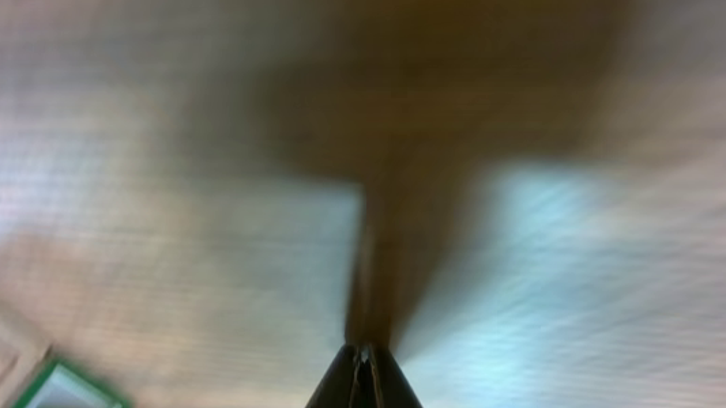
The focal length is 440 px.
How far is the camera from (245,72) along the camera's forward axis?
62mm

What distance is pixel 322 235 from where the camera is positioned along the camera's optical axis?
0.08m

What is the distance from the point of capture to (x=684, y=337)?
78 millimetres

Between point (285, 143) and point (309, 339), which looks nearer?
point (285, 143)

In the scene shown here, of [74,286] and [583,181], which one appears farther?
[74,286]

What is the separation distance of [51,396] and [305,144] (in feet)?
0.38

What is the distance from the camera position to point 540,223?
0.226 feet

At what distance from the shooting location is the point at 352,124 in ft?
0.21

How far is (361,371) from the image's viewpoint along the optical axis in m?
0.08

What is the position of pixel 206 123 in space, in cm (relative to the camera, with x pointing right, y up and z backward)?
(-2.4, 1.2, -6.8)

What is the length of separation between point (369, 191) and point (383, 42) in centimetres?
2.3

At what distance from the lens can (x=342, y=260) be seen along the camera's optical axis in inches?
3.17

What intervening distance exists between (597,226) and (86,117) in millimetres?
82

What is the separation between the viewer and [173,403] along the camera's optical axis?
0.13 metres

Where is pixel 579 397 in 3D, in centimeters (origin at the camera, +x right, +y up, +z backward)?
(4.6, -4.2, -9.4)

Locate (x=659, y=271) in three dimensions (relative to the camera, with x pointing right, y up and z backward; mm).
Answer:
(48, -11, -70)

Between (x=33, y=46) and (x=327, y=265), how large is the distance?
57mm

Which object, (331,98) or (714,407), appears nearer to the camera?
(331,98)

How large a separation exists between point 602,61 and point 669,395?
0.07 m

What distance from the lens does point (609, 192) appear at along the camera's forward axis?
63 mm
